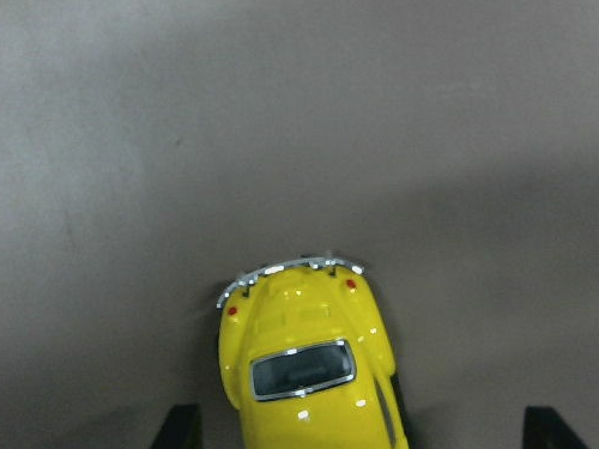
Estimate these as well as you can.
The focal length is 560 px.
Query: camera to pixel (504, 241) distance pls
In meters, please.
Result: Close to 0.162 meters.
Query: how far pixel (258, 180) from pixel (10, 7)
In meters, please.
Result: 0.085 meters
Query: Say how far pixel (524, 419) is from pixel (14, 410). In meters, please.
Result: roughly 0.154 meters
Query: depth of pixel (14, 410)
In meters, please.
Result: 0.177 meters from the camera.
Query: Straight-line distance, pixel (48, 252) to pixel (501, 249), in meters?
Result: Best guess: 0.135 meters.
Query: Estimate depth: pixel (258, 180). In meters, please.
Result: About 0.163 meters from the camera.
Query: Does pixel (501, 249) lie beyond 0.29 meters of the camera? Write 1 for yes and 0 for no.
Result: 0
